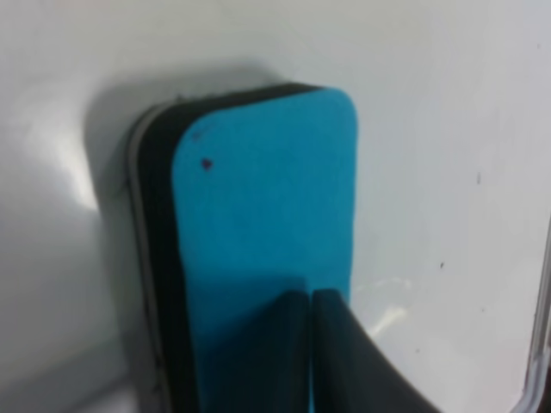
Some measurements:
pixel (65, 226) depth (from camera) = 106 millimeters
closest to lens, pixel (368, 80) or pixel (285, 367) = pixel (285, 367)
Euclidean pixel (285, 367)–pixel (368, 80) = 106 millimeters
